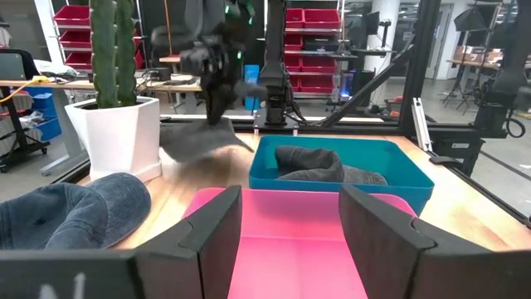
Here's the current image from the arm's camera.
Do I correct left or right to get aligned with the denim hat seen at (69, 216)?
left
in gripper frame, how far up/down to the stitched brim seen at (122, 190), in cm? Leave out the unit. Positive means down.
13.1
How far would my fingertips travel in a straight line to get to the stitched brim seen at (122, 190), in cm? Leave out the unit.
36.1
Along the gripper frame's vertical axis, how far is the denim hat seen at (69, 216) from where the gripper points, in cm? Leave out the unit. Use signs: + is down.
11.9
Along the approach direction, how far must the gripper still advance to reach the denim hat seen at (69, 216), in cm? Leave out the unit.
16.6
